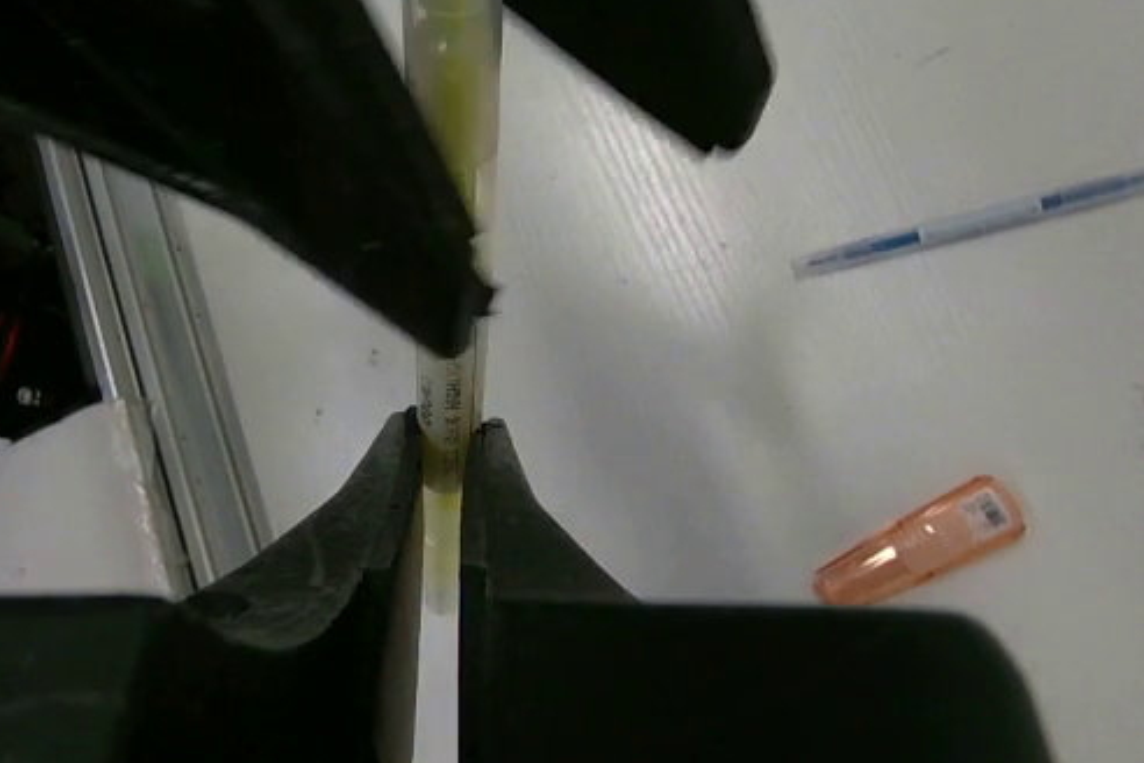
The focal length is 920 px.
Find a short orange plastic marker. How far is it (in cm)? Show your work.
Pixel: (973, 522)
Endpoints: (902, 518), (932, 576)
Size in pixels = sqrt((932 - 902)^2 + (576 - 518)^2) = 65 px
True size ≈ 2.5 cm
Distance = focal length * true size / size in pixels = 920 * 2.5 / 65 = 35.4 cm
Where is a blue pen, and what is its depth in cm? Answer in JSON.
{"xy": [1133, 184], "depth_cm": 37.0}
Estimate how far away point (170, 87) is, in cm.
9.8
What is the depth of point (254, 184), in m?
0.10
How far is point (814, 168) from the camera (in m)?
0.41
